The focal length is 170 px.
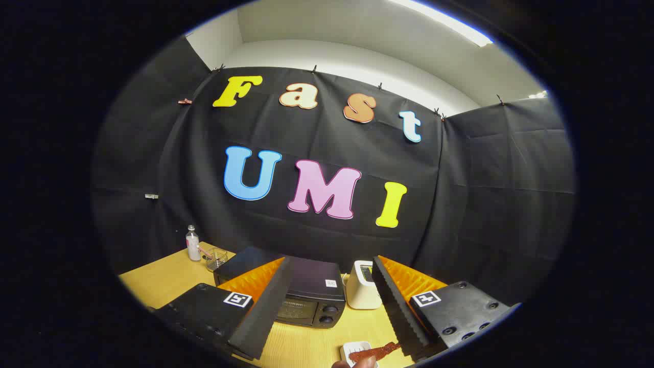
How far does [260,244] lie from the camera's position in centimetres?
78.0

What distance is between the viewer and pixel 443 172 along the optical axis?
3.265ft

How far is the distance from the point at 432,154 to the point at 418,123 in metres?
0.29

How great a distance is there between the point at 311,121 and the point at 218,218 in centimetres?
80.1

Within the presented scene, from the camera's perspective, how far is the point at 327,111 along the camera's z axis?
886mm

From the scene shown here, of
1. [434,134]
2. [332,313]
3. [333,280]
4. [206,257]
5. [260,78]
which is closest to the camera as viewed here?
[332,313]

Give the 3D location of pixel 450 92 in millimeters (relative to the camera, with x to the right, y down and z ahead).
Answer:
(1260, -1201, 1113)

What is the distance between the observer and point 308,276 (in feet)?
1.27

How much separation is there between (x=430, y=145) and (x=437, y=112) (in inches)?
18.06

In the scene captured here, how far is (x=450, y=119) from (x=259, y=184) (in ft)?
5.11

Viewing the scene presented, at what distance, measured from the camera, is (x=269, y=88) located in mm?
811

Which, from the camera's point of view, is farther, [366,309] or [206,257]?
[206,257]

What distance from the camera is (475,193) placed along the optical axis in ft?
2.38

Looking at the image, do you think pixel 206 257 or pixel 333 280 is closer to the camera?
pixel 333 280

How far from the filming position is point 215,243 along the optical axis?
0.72 metres

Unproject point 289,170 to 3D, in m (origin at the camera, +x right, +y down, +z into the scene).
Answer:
(-0.219, -0.116, 0.832)

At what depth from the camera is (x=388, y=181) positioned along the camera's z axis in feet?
3.08

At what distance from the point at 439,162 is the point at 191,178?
164.9cm

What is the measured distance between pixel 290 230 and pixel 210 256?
445 mm

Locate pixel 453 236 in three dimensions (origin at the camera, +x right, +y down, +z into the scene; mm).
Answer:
(725, 316, 769)

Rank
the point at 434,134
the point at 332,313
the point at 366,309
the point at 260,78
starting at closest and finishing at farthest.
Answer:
the point at 332,313
the point at 366,309
the point at 260,78
the point at 434,134

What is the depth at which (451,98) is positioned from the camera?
114.3 cm

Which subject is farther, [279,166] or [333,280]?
[279,166]
